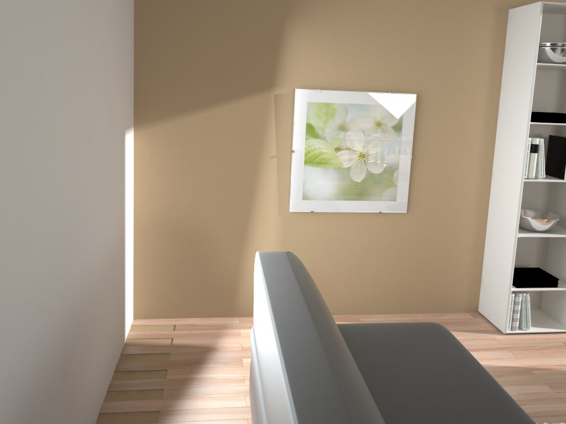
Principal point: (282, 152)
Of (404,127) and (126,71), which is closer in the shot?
(126,71)

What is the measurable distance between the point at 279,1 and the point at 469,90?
1413 mm

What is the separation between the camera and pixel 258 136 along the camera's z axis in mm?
3164

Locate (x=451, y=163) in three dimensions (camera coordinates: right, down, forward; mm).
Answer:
(1164, 82, 3364)

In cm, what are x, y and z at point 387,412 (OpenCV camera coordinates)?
(36, 89, 167)

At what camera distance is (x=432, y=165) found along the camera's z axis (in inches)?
132

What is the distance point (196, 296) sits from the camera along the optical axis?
10.7 ft

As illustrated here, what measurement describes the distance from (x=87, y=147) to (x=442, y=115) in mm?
2309

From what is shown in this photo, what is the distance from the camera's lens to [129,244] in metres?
3.02

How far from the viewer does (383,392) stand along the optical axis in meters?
1.78

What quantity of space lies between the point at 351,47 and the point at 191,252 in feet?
5.60

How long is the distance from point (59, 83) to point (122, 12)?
3.77ft

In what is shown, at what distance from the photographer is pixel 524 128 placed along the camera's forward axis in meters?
3.06

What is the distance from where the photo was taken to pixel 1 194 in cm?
120

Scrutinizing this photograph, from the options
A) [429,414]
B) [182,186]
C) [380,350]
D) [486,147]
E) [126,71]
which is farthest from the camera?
[486,147]

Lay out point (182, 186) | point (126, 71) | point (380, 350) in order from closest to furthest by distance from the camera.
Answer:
point (380, 350) → point (126, 71) → point (182, 186)

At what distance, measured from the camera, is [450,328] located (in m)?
3.29

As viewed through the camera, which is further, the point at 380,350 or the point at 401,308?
the point at 401,308

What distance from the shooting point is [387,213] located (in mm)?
3353

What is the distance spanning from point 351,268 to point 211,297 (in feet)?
3.19

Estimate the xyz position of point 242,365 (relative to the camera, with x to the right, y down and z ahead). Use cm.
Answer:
(-23, 121, 275)

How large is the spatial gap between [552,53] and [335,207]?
1.68m

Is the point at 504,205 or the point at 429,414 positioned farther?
the point at 504,205
